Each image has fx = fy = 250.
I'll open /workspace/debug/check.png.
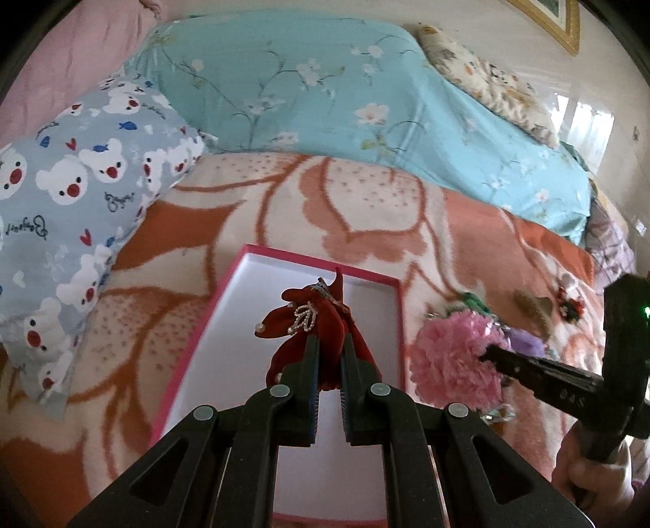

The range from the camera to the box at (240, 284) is 30 centimetres.
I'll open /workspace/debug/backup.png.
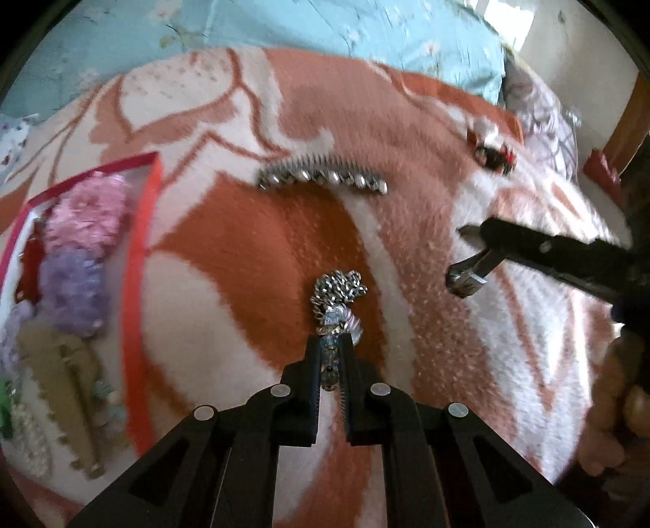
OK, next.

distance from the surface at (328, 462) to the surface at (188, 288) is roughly 14 centimetres
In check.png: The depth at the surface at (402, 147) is 45 centimetres.
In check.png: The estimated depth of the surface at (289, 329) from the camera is 15 centimetres.
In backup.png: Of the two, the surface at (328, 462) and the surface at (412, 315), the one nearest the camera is the surface at (328, 462).
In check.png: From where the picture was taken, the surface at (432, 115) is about 40 centimetres away.
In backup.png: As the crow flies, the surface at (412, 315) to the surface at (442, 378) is 5 centimetres.
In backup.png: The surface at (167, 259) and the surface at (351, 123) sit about 28 centimetres from each other.
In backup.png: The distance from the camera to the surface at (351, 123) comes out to 29 centimetres.
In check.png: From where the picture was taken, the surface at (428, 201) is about 47 centimetres away.
